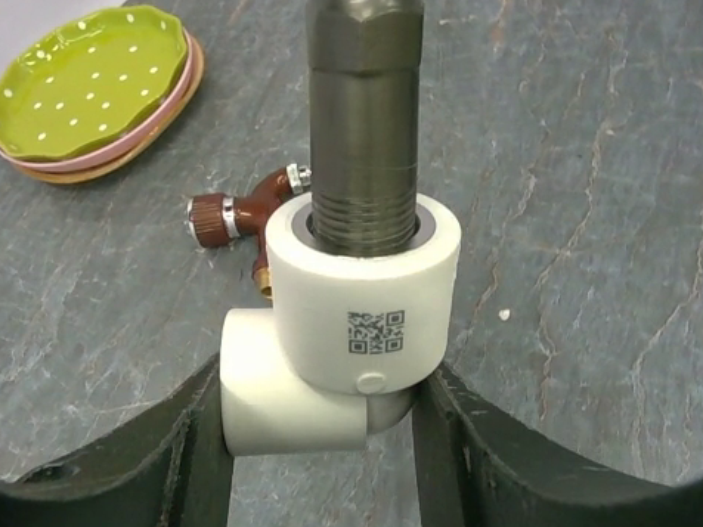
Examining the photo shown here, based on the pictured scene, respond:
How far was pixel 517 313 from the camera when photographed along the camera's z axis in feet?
1.141

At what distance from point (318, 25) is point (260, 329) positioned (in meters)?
0.062

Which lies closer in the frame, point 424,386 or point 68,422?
point 424,386

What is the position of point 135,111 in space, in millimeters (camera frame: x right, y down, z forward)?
(-183, -128, 488)

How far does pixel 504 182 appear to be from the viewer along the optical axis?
402mm

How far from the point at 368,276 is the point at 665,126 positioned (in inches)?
14.78

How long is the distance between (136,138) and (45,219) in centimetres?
11.4

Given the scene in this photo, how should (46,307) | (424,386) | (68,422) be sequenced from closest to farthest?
(424,386)
(68,422)
(46,307)

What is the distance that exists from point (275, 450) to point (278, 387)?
17 millimetres

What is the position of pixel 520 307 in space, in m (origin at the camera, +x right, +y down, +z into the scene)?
(0.101, 0.027, 0.349)

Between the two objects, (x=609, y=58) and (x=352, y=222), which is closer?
(x=352, y=222)

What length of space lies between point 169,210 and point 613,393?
344 mm

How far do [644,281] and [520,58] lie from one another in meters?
0.214

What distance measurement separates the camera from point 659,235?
354mm

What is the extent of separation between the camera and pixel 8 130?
507mm

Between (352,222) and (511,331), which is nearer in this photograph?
(352,222)

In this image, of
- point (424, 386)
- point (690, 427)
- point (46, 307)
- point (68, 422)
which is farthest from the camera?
point (46, 307)

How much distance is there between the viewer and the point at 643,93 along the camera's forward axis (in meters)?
0.416

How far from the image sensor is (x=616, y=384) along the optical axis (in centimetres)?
31.3

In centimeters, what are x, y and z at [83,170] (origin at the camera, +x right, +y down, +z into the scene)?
(-22.2, -7.7, 47.5)

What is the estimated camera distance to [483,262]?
1.222 feet

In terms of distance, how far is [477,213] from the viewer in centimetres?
39.3

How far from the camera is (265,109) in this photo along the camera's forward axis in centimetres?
50.1
